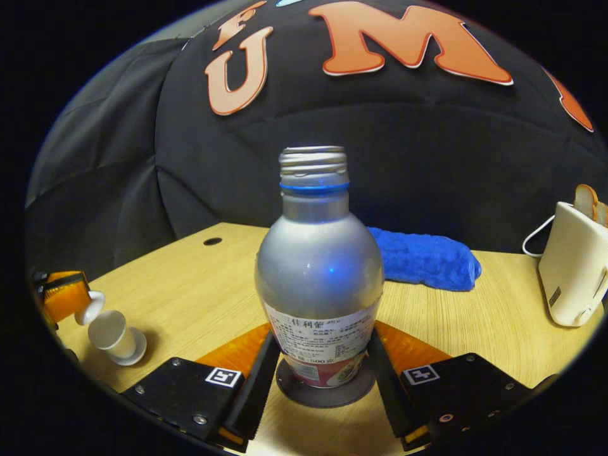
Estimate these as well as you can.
Operator: The spot at 249,135 is how far from the camera?
A. 26.3 cm
B. 45.1 cm
Robot: B.
Operator: camera to the spot at 389,294 distance pls
A. 27.7 cm
B. 14.6 cm
Robot: A.
Operator: From where the camera is, is the spot at 356,113 the more distant one compared to the spot at 308,289?
A. No
B. Yes
Robot: B.
Operator: For the log: distance between the spot at 356,113 and the spot at 218,321?
A. 27.5 cm
B. 47.2 cm
Robot: B.
Operator: I want to know how far the spot at 164,337 is from the camera.
A. 21.6 cm
B. 13.1 cm
Robot: A.
Operator: Estimate how far from the lens the spot at 305,252 is.
A. 56.3 cm
B. 7.6 cm
C. 28.8 cm
D. 14.8 cm
Robot: B.
Operator: How far off is the spot at 218,321 from whoever took this picture?
A. 25.7 cm
B. 42.0 cm
C. 15.7 cm
Robot: A.
Operator: Distance between the spot at 308,289 and the spot at 305,252 please
A. 6.2 cm
B. 1.6 cm
C. 12.4 cm
D. 3.1 cm
Robot: B.
